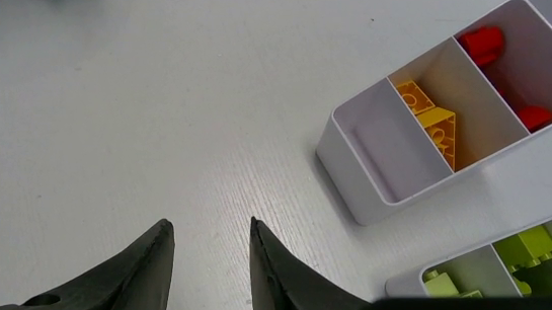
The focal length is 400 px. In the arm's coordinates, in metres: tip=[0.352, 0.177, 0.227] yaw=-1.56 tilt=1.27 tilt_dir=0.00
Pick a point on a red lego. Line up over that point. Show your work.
Red lego: at (483, 43)
Spot straight below the gripper: (214, 295)
Offset right in the image ≈ 0.207 m
Offset up in the image ≈ 0.176 m
Image right, in the arm's axes = (cos(yaw), sin(yaw)) = (cos(-1.56), sin(-1.56)) = (0.011, -1.000)
Image up, in the arm's axes = (-sin(yaw), cos(yaw)) = (1.000, 0.011)
Move = offset right × image right + offset up × image up = 0.207 × (0.011, -1.000) + 0.176 × (1.000, 0.011) = (0.178, -0.205) m
Goal = tip + move = (0.352, 0.177) + (0.178, -0.205) = (0.530, -0.028) m
Length of the move = √(0.178² + (-0.205)²) = 0.271 m
Already lined up (within 0.02 m)? 0.271 ≥ 0.02, so no
